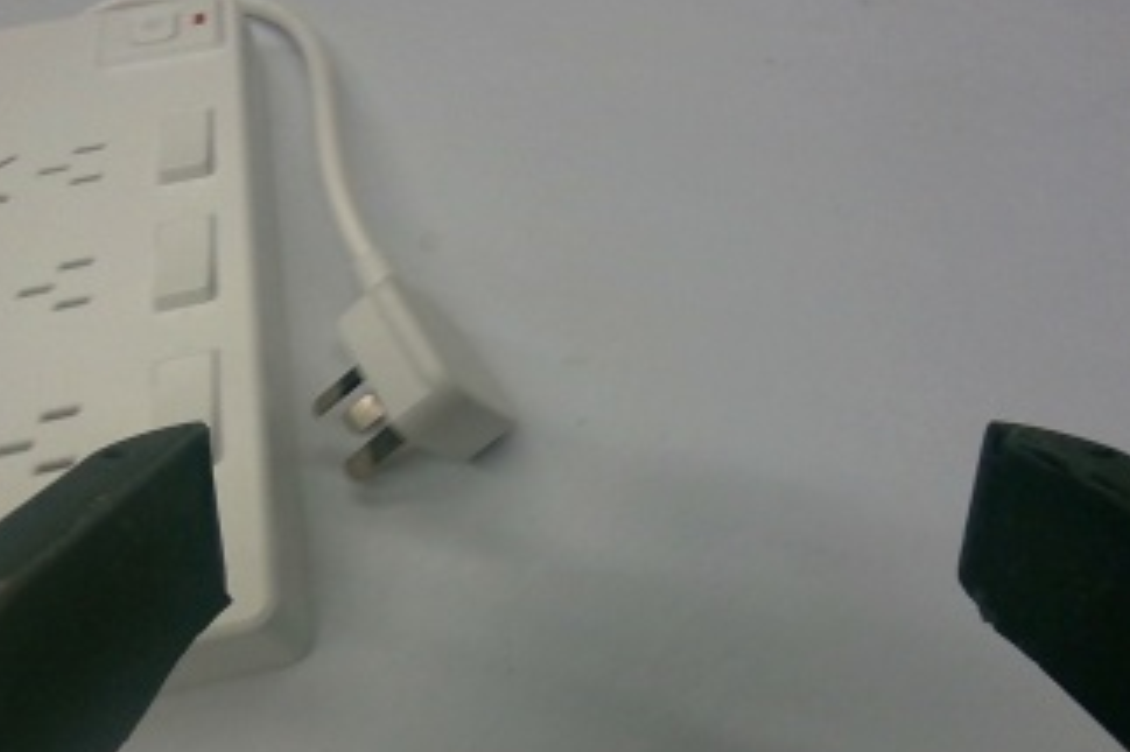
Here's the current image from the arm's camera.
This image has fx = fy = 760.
[request] Is the switch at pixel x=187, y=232 too wide for the jaws at an opening of 1 inch? Format: JSON
[reply] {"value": false}
[request] To reach the plug, which way would the switch need to slide across the image, right or left? Format: JSON
[reply] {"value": "right"}
[request] For the switch to reach the plug, which vertical direction in the image does it need to move? Format: JSON
[reply] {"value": "down"}
